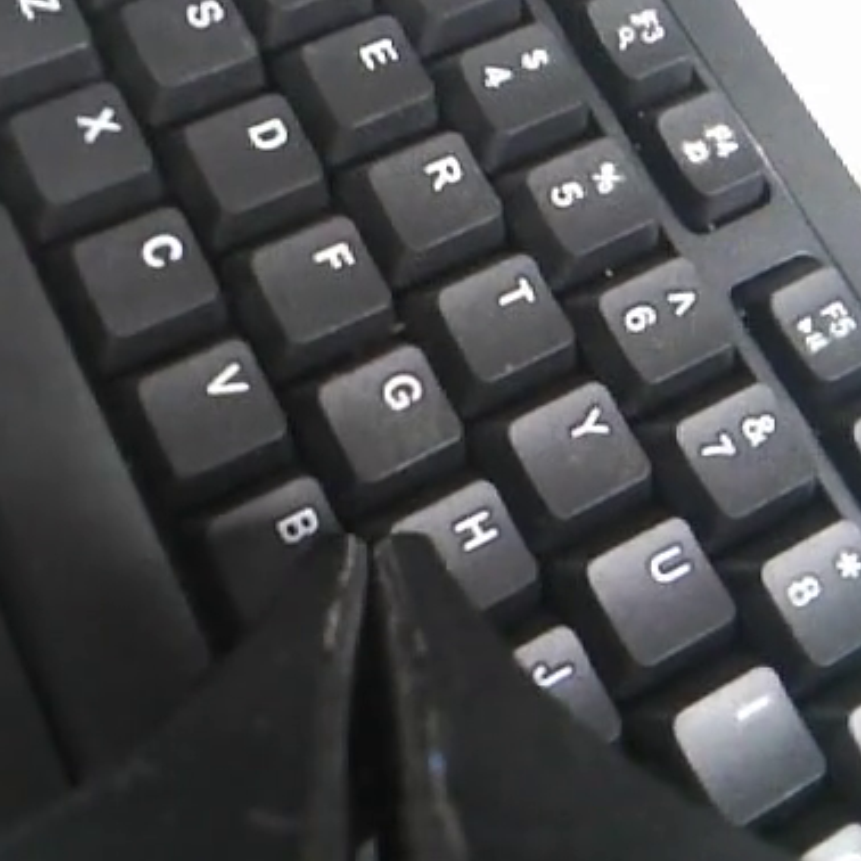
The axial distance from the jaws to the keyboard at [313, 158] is 4 centimeters.
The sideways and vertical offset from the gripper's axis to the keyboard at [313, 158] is 1 centimeter left and 5 centimeters up.
